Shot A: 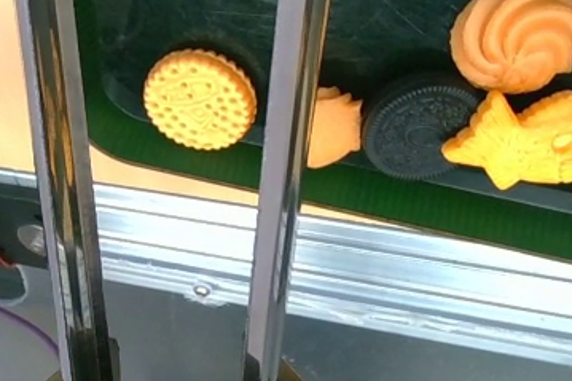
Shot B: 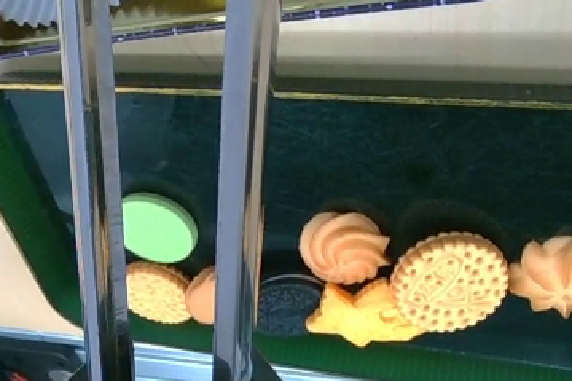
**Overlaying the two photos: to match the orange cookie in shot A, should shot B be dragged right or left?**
left

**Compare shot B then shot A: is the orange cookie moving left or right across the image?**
left

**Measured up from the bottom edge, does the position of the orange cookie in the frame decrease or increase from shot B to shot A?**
increase

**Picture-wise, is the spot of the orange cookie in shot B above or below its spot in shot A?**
below

